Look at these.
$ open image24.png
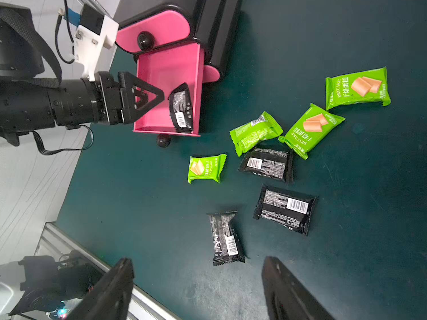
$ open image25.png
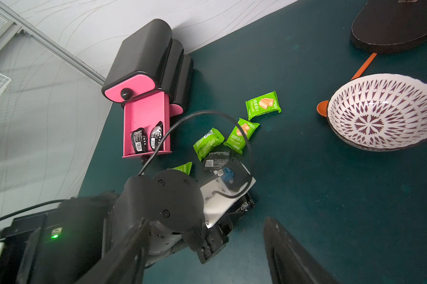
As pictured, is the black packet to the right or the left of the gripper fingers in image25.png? Left.
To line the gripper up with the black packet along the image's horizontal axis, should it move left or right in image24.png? Right.
